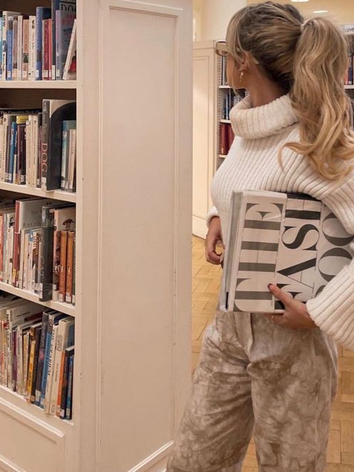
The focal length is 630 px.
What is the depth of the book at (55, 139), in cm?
205.7
